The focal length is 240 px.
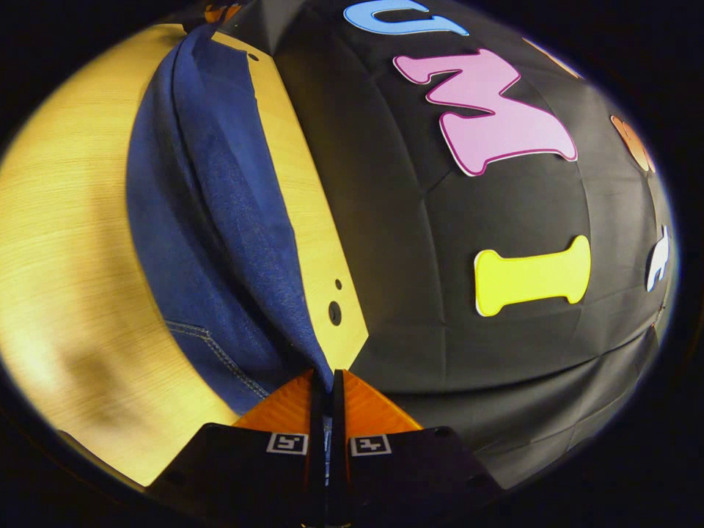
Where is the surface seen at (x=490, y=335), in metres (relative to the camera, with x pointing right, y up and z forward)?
(0.340, -0.189, 0.470)

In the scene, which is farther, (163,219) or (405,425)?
(163,219)

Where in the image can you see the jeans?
(199,204)

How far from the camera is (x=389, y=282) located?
0.55 m

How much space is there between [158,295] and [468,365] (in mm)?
659

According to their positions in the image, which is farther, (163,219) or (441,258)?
(441,258)

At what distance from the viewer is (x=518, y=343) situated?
439mm

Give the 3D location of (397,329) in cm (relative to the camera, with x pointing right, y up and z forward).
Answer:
(12.2, -19.1, 57.7)

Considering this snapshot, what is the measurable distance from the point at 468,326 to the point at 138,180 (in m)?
0.63

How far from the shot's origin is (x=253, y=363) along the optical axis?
0.451 ft

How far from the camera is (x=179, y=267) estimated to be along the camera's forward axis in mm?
136

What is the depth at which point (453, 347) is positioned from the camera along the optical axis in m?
0.52

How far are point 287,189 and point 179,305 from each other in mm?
345

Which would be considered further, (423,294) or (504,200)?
(423,294)

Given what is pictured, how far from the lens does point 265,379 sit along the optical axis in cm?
13.6

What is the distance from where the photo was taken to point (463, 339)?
1.657 ft

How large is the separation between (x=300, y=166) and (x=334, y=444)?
1.782 feet

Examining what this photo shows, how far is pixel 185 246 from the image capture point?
137 millimetres
